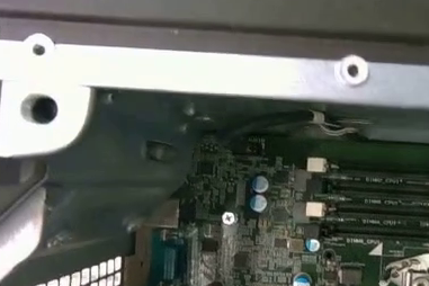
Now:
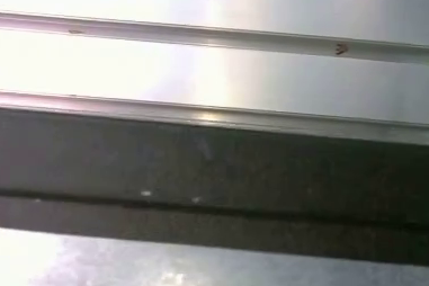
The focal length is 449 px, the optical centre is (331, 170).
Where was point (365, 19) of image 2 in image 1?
out of view
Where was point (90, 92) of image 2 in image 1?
hidden
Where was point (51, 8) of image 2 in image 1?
out of view
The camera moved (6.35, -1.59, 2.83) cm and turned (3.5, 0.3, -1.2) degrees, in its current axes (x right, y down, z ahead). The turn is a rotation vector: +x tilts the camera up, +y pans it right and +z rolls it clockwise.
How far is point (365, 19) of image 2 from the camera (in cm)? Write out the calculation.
Match in image 1: out of view, so can't triangulate
Estimated depth ≈ 22.7 cm
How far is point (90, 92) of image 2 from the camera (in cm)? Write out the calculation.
Match in image 1: hidden, so can't triangulate
Estimated depth ≈ 21.8 cm
